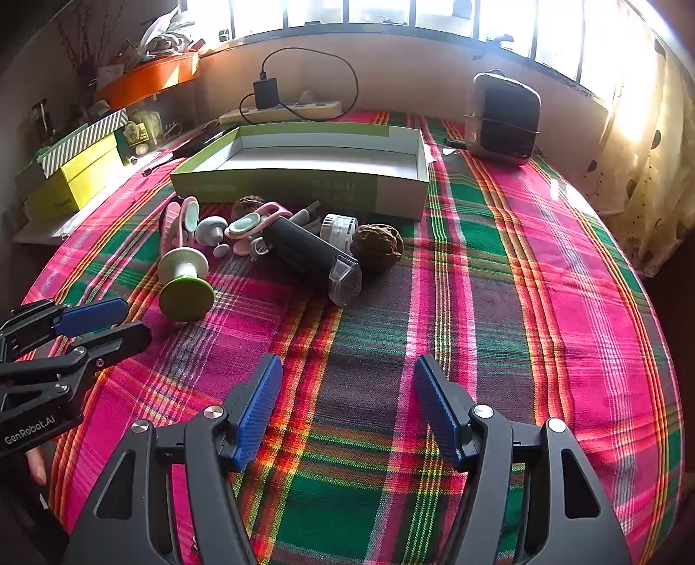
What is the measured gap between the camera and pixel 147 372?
11.8 centimetres

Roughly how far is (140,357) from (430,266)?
0.20 metres

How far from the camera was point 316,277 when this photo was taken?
5.54 inches

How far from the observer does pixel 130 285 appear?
0.16 metres

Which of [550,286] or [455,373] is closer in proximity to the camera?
[455,373]

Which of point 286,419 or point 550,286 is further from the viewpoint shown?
point 550,286

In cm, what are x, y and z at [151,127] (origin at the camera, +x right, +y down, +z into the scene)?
(-43.8, -37.0, 39.5)

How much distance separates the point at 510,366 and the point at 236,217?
206mm

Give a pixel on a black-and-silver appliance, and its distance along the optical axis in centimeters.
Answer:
(502, 117), 25.8 centimeters

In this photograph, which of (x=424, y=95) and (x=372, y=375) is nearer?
(x=372, y=375)

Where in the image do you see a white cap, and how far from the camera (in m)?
(341, 228), 0.155 m

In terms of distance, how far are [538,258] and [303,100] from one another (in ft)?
1.67

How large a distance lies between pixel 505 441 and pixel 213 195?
271 millimetres

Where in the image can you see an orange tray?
(148, 78)

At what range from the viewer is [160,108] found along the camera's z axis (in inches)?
15.12

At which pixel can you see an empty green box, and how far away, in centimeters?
(300, 187), 19.9 centimeters

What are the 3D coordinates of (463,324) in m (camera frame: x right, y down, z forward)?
(0.067, 0.019, 0.141)

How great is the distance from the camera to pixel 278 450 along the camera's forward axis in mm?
99

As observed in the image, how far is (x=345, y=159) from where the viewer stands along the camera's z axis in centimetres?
27.7

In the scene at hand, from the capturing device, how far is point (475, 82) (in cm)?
24.5

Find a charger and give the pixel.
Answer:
[266,94]

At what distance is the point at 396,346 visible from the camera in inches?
5.19

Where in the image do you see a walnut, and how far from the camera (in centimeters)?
[377,247], 15.1 centimeters
